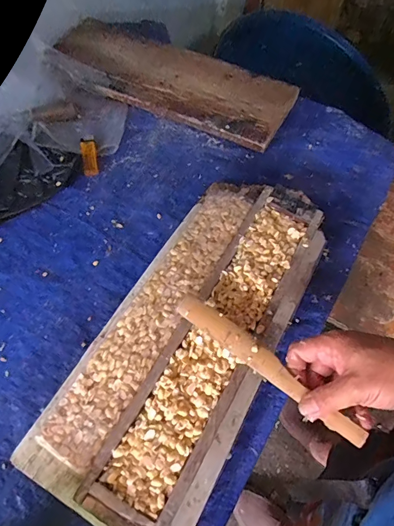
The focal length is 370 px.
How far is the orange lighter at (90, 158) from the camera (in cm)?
61.1
